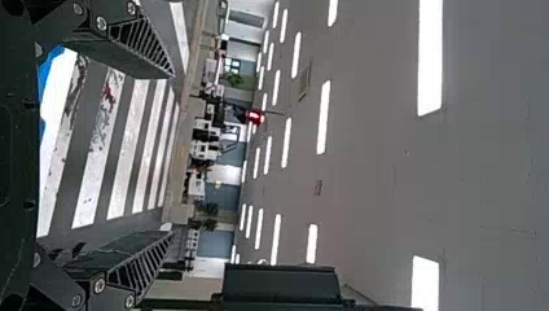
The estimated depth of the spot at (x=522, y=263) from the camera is 1.46 metres.
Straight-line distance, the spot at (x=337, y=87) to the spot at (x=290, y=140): 2.37 metres.
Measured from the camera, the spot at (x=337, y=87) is 4.23 metres away.
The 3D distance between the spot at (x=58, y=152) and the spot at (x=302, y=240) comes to 3.80 metres.
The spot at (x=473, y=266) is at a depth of 1.72 metres.
